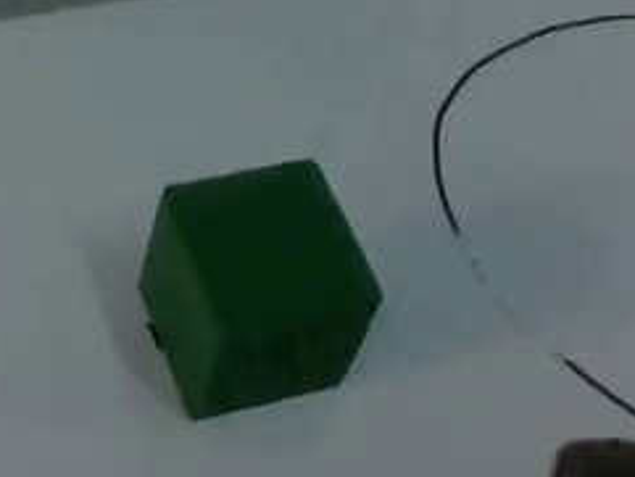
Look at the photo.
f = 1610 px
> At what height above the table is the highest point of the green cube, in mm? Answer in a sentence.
It reaches 58mm.
